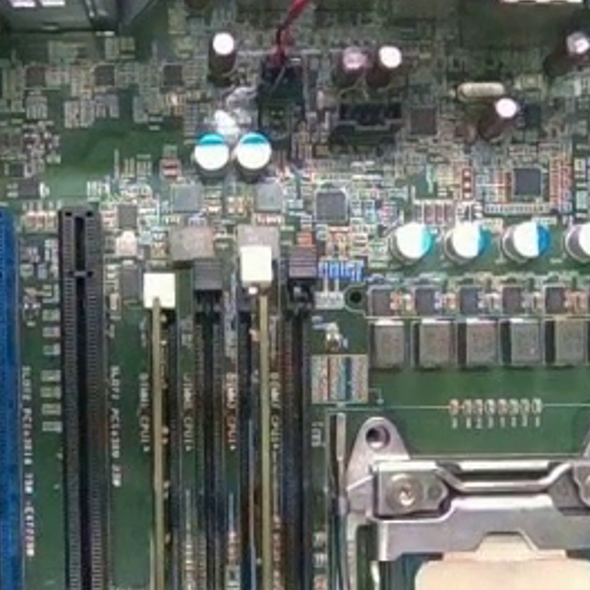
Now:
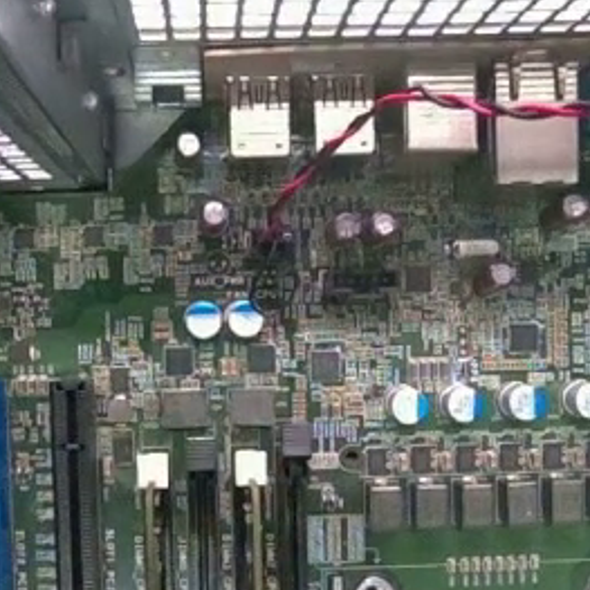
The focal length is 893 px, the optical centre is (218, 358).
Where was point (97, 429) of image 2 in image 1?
[104, 265]
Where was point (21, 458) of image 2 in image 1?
[28, 294]
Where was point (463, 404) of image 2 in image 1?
[467, 239]
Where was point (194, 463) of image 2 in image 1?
[201, 283]
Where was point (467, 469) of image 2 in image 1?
[471, 311]
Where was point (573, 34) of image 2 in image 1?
out of view
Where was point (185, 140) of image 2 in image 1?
out of view
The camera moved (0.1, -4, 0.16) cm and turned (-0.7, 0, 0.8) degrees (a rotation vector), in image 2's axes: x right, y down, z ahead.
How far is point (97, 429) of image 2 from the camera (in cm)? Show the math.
In image 1: (104, 265)
Lens distortion: small
Without the rotation = (104, 265) rotated by (0.7, 0, -0.8) degrees = (102, 256)
Parallax in y = 256 − 429 = -173 px
Pixels from centre = 256 − 358 = -102 px
Depth = (focal length × move down − pixels from centre × move ahead) / parallax = (893 × (-4) − (-102) × 0.16) / (-173) = (-3572 − (-16.32)) / (-173) = -3555.68 / (-173) = 20.6 cm
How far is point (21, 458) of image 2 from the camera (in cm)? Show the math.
In image 1: (28, 294)
Lens distortion: small
Without the rotation = (28, 294) rotated by (0.7, 0, -0.8) degrees = (27, 286)
Parallax in y = 286 − 458 = -172 px
Pixels from centre = 286 − 358 = -72 px
Depth = (focal length × move down − pixels from centre × move ahead) / parallax = (893 × (-4) − (-72) × 0.16) / (-172) = (-3572 − (-11.52)) / (-172) = -3560.48 / (-172) = 20.7 cm
